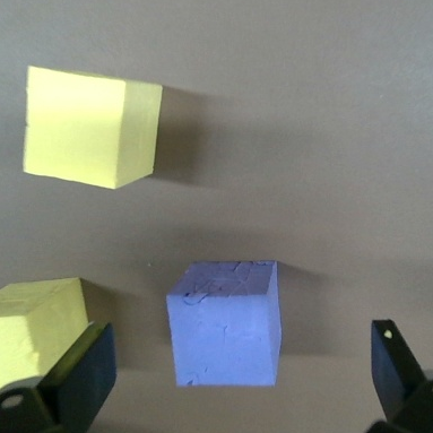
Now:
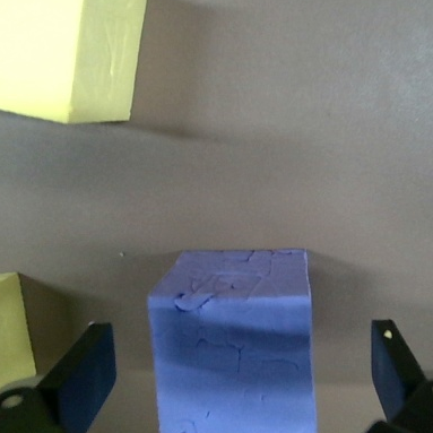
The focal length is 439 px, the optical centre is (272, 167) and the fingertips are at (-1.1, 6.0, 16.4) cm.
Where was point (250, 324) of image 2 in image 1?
[230, 312]
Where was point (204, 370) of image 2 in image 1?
[202, 341]
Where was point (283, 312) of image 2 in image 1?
[250, 305]
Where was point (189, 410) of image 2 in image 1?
[194, 367]
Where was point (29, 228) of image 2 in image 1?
[88, 248]
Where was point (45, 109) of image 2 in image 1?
[101, 180]
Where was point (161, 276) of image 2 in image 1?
[175, 280]
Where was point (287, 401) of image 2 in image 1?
[255, 362]
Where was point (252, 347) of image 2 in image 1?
[232, 327]
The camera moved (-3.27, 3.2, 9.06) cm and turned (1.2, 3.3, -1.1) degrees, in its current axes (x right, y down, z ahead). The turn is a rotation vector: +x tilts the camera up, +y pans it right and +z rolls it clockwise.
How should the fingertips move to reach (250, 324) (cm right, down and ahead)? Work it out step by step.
Match in image 1: (230, 312)
Lens distortion: small
With the camera's turn undone = (230, 312) rotated by (-1.2, -3.3, 1.1) degrees = (201, 322)
Parallax in x = 201 - 250 = -49 px
Pixels from centre = 201 - 272 = -71 px
Depth = (focal length * move right - pixels from centre * move ahead) / parallax = (439 * (-3.27) - (-71) * 9.06) / (-49) = (-1435.53 - (-643.26)) / (-49) = -792.27 / (-49) = 16.2 cm
Right of the camera = (x - centre x) * depth / focal length = (250 - 272) * 16.2 / 439 = -0.8 cm
Down from the camera = (y - centre y) * depth / focal length = (324 - 167) * 16.2 / 439 = 5.8 cm
Offset = (right, down, depth) - fingertips = (-0.8, 5.8, 16.2) - (-1.1, 6.0, 16.4) = (0.3, -0.2, -0.2) cm
Between the fingers? yes
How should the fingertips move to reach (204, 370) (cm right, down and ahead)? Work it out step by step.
Match in image 1: (202, 341)
Lens distortion: small
With the camera's turn undone = (202, 341) rotated by (-1.2, -3.3, 1.1) degrees = (172, 352)
Parallax in x = 172 - 204 = -32 px
Pixels from centre = 172 - 272 = -100 px
Depth = (focal length * move right - pixels from centre * move ahead) / parallax = (439 * (-3.27) - (-100) * 9.06) / (-32) = (-1435.53 - (-906)) / (-32) = -529.53 / (-32) = 16.5 cm
Right of the camera = (x - centre x) * depth / focal length = (204 - 272) * 16.5 / 439 = -2.6 cm
Down from the camera = (y - centre y) * depth / focal length = (370 - 167) * 16.5 / 439 = 7.6 cm
Offset = (right, down, depth) - fingertips = (-2.6, 7.6, 16.5) - (-1.1, 6.0, 16.4) = (-1.5, 1.6, 0.1) cm
Between the fingers? maybe
